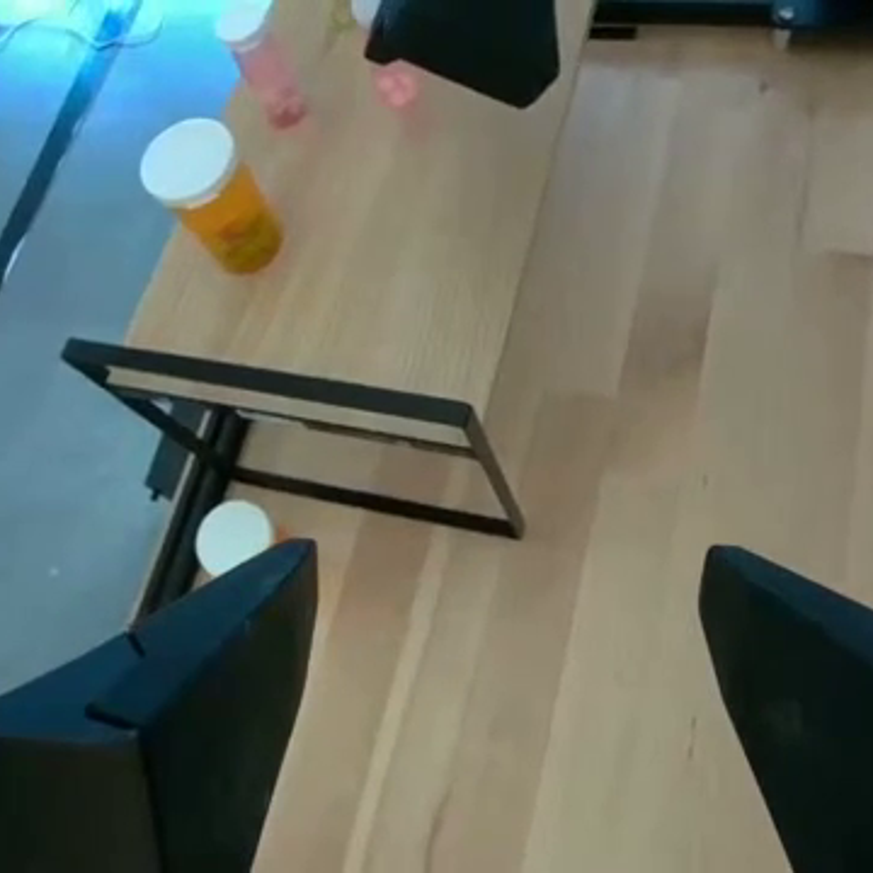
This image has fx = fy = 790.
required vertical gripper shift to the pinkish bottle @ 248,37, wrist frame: 0.113 m up.
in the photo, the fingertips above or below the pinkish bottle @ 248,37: Below.
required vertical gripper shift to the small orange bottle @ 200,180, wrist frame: 0.047 m up.
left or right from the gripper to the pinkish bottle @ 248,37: Left.
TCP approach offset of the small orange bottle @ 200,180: 0.278 m.
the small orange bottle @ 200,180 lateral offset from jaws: 0.120 m to the left.
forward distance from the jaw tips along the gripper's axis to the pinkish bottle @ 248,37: 0.337 m.
